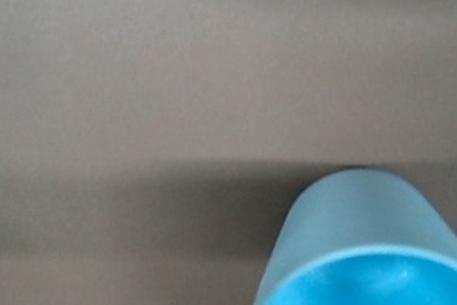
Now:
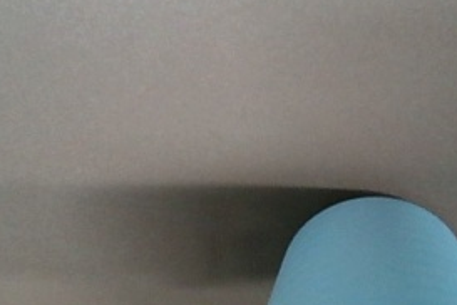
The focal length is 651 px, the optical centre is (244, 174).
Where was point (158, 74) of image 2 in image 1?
[184, 65]
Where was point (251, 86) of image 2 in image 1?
[261, 75]
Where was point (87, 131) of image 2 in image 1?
[123, 113]
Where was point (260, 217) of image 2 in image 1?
[265, 188]
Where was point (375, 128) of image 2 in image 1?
[362, 112]
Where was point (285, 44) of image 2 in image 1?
[289, 41]
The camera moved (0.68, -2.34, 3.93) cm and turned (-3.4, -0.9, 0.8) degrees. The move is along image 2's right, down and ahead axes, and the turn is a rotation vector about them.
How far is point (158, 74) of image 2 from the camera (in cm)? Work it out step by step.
Match in image 1: (184, 65)
Lens distortion: small
With the camera's turn undone = (184, 65) rotated by (3.4, 0.9, -0.8) degrees = (192, 26)
Parallax in y = 26 − 74 = -48 px
Pixels from centre = 26 − 174 = -148 px
Depth = (focal length × move down − pixels from centre × move ahead) / parallax = (651 × (-2.34) − (-148) × 3.93) / (-48) = (-1523.34 − (-581.64)) / (-48) = -941.7 / (-48) = 19.6 cm
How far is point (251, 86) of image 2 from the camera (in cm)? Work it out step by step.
Match in image 1: (261, 75)
Lens distortion: small
With the camera's turn undone = (261, 75) rotated by (3.4, 0.9, -0.8) degrees = (270, 35)
Parallax in y = 35 − 86 = -51 px
Pixels from centre = 35 − 174 = -139 px
Depth = (focal length × move down − pixels from centre × move ahead) / parallax = (651 × (-2.34) − (-139) × 3.93) / (-51) = (-1523.34 − (-546.27)) / (-51) = -977.07 / (-51) = 19.2 cm
